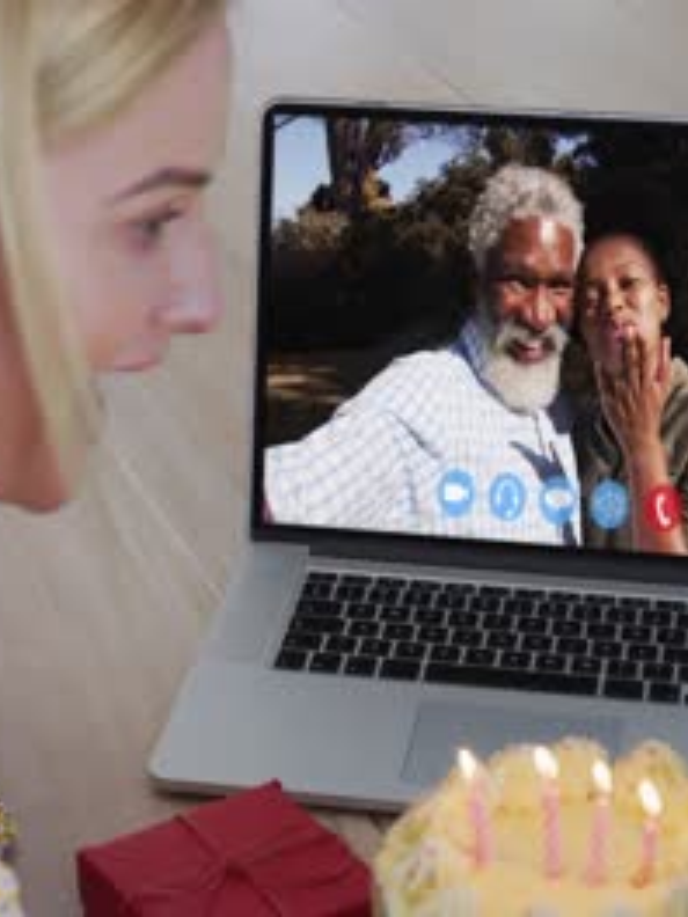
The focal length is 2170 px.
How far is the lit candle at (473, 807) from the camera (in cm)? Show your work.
Opposite edges: (466, 748), (485, 866)
True size ≈ 4.8 cm
Apparent size = sqrt((485 - 466)^2 + (866 - 748)^2) = 120 px
Distance from the camera = focal length * true size / apparent size = 2170 * 4.8 / 120 = 86.8 cm
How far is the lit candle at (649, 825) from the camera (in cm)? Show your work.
Opposite edges: (649, 780), (649, 880)
True size ≈ 4.0 cm
Apparent size = 880 - 780 = 100 px
Distance from the camera = focal length * true size / apparent size = 2170 * 4.0 / 100 = 86.8 cm
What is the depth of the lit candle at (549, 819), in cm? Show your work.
Opposite edges: (544, 745), (556, 877)
True size ≈ 5.3 cm
Apparent size = sqrt((556 - 544)^2 + (877 - 745)^2) = 133 px
Distance from the camera = focal length * true size / apparent size = 2170 * 5.3 / 133 = 86.5 cm
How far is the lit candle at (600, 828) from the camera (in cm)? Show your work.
Opposite edges: (603, 759), (596, 883)
True size ≈ 4.9 cm
Apparent size = sqrt((603 - 596)^2 + (883 - 759)^2) = 124 px
Distance from the camera = focal length * true size / apparent size = 2170 * 4.9 / 124 = 85.8 cm
